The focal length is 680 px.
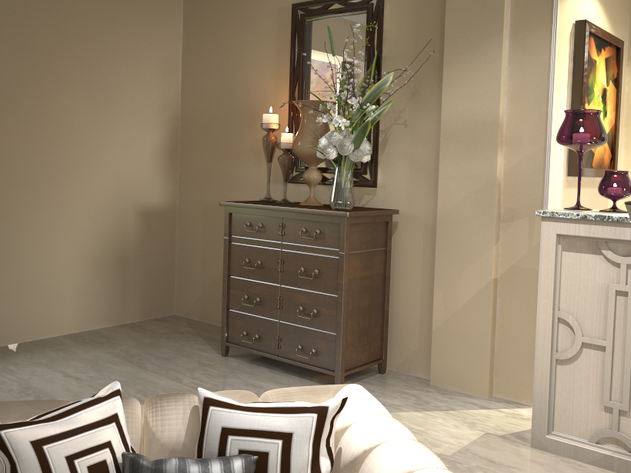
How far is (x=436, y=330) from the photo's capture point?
3233 millimetres

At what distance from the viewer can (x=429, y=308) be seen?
332cm

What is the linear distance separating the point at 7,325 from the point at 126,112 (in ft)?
4.57

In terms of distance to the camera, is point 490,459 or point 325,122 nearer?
point 490,459

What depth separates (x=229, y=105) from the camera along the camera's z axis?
4.09 m

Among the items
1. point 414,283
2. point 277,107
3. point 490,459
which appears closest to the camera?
point 490,459

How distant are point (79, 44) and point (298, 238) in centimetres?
175

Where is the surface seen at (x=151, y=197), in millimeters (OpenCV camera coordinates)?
(-1037, -248, 4264)

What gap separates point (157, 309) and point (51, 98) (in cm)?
149

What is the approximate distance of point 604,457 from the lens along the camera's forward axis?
242cm

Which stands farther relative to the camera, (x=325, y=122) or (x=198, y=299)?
(x=198, y=299)

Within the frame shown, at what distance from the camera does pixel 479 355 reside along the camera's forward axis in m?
3.11

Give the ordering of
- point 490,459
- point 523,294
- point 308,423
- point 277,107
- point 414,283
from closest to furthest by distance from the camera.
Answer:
point 308,423 < point 490,459 < point 523,294 < point 414,283 < point 277,107

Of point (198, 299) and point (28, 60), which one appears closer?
point (28, 60)

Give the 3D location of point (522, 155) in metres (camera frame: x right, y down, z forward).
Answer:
(0.90, -0.35, 2.98)

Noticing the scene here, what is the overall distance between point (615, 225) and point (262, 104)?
2182 millimetres

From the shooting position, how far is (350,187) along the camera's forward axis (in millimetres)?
3138

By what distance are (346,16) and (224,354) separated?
6.16 ft

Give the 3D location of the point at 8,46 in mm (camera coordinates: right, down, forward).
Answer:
(-1601, -988, 3446)

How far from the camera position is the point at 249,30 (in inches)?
156

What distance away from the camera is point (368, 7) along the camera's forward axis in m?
3.38

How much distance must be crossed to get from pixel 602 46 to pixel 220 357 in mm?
2428

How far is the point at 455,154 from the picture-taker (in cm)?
312
